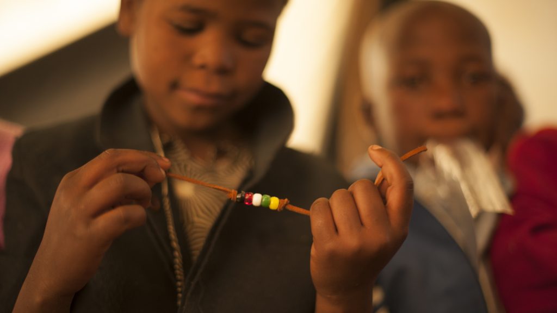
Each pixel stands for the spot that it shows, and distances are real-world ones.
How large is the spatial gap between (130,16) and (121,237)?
11.4 inches

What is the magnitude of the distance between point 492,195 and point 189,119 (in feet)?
1.46

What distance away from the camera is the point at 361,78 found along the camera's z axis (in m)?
1.03

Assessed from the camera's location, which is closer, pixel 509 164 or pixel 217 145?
pixel 217 145

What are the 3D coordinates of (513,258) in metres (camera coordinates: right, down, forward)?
(0.32, 0.14, 0.71)

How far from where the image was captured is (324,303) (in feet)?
1.60

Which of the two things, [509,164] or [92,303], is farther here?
[509,164]

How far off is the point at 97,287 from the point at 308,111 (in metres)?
0.62

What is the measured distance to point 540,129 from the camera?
2.92 ft

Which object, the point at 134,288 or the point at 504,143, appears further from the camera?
the point at 504,143

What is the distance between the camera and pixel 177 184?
0.59 meters

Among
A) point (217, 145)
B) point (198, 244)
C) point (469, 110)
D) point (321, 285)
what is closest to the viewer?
point (321, 285)

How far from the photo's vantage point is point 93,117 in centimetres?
61

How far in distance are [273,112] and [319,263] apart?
268mm

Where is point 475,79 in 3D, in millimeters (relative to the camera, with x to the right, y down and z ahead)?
(313, -122, 823)

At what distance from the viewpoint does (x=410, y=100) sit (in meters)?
0.83

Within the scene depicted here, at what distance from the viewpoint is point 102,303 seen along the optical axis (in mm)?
479

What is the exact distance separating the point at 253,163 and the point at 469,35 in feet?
1.39

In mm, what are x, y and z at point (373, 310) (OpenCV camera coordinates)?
(115, 185, 623)

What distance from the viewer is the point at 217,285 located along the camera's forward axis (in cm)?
51

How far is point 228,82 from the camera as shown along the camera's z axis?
0.59m

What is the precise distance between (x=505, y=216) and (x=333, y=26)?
520 millimetres

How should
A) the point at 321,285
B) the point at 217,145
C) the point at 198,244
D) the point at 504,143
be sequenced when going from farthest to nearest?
1. the point at 504,143
2. the point at 217,145
3. the point at 198,244
4. the point at 321,285
